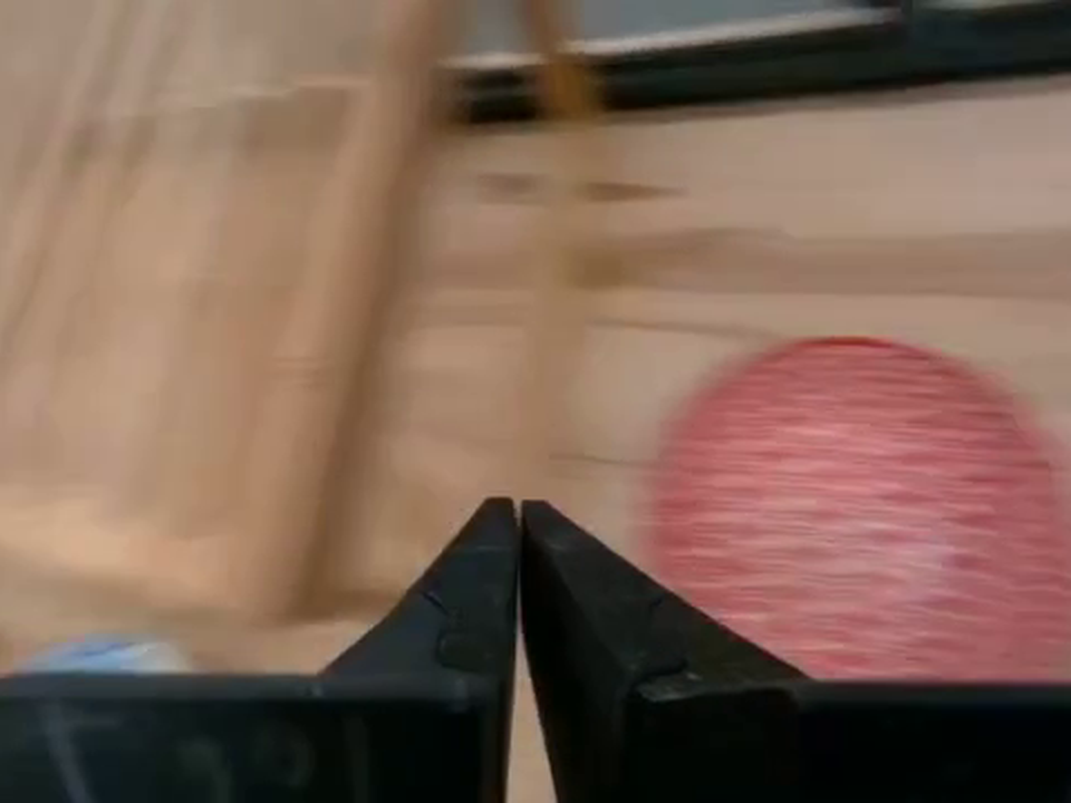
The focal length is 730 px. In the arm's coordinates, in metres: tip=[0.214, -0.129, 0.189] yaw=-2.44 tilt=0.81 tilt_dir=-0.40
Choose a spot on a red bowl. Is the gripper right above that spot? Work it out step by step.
Red bowl: at (866, 502)
Spot straight below the gripper: (702, 611)
Offset right in the picture ≈ 0.064 m
Offset up in the picture ≈ 0.039 m
Picture right, in the arm's axes = (cos(yaw), sin(yaw)) = (cos(-2.44), sin(-2.44)) = (-0.764, -0.645)
Picture up, in the arm's axes = (-sin(yaw), cos(yaw)) = (0.645, -0.764)
Move = offset right × picture right + offset up × picture up = 0.064 × (-0.764, -0.645) + 0.039 × (0.645, -0.764) = (-0.024, -0.071) m
New position = tip + move = (0.214, -0.129) + (-0.024, -0.071) = (0.190, -0.200) m
Distance to move = √((-0.024)² + (-0.071)²) = 0.075 m
Lined up (within 0.02 m)? 0.075 ≥ 0.02, so no
